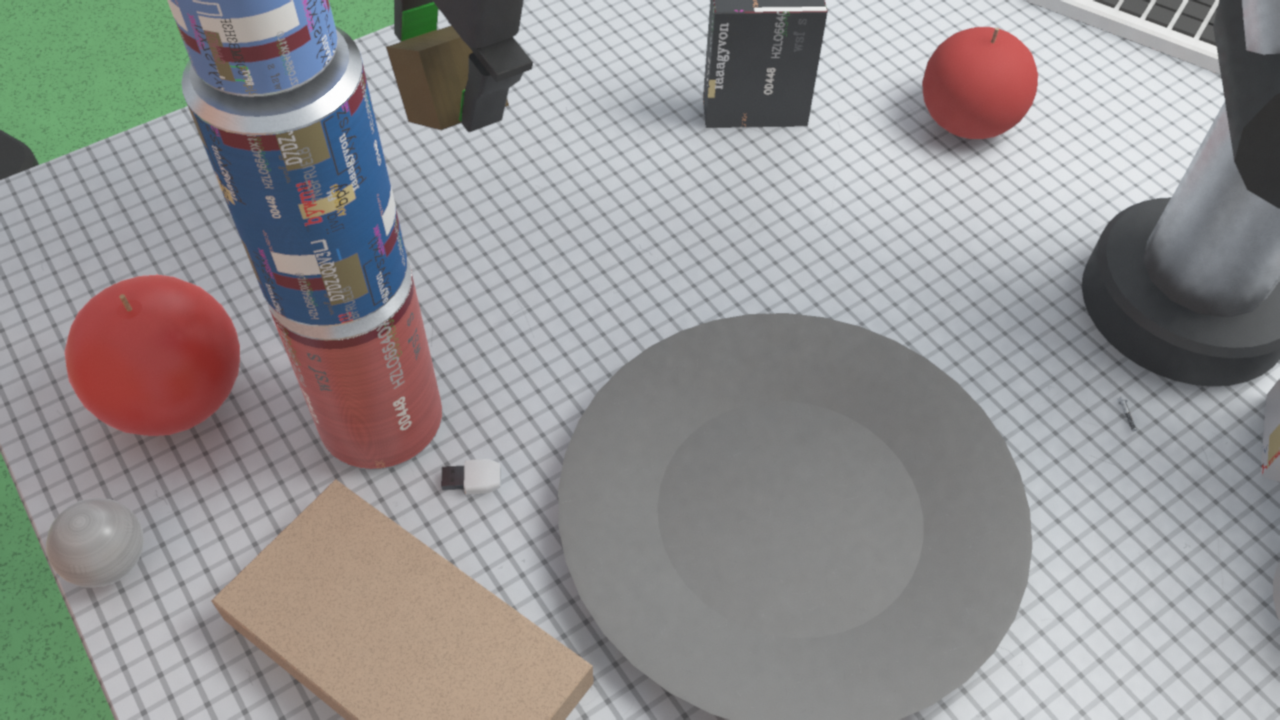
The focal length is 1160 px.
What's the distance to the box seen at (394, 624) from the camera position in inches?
21.1

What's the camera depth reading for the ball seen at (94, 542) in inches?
21.3

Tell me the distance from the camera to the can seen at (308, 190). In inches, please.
17.4

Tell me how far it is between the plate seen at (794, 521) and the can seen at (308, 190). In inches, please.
11.5

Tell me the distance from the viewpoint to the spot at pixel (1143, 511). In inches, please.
23.7

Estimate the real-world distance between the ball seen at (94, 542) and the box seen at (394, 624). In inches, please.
5.7

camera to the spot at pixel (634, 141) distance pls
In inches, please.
29.8

